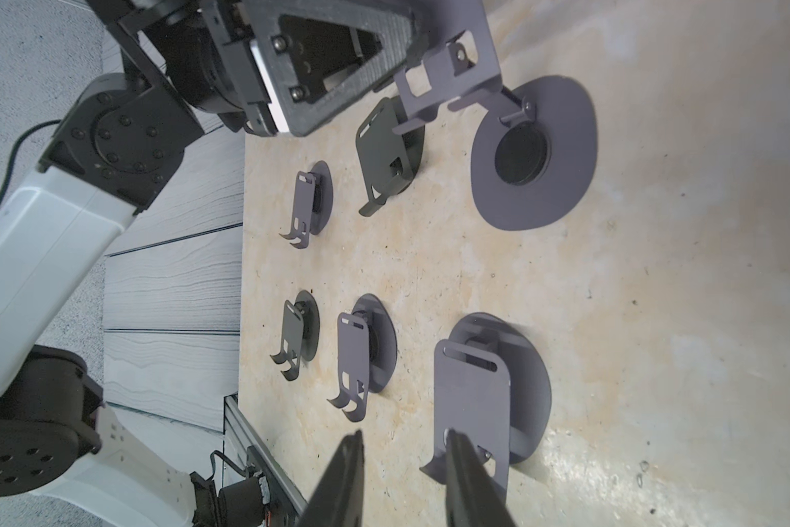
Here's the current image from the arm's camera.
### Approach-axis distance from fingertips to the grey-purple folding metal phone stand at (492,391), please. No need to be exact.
0.08 meters along the approach axis.

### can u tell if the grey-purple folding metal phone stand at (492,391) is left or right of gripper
Right for the grey-purple folding metal phone stand at (492,391).

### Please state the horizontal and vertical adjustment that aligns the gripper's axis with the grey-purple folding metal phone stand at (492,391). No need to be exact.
The sideways and vertical offset from the gripper's axis to the grey-purple folding metal phone stand at (492,391) is 0.05 meters right and 0.07 meters down.

